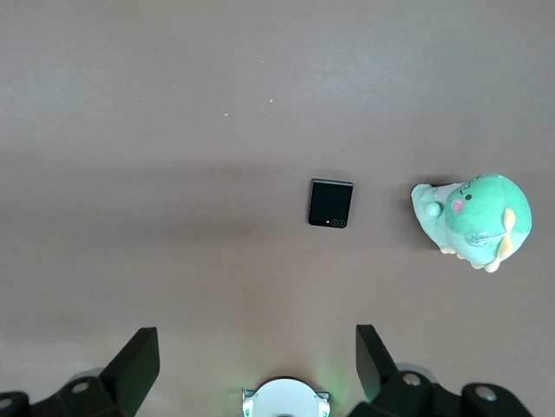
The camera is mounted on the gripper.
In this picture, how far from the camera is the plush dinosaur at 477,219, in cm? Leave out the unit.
43.6
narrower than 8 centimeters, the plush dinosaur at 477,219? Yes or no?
No
